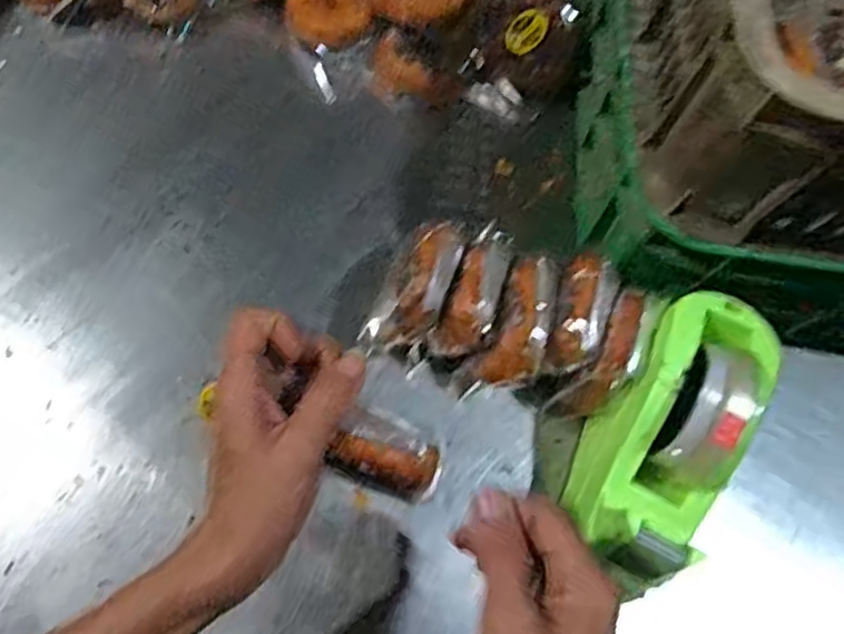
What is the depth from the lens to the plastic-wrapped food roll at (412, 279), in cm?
52.3
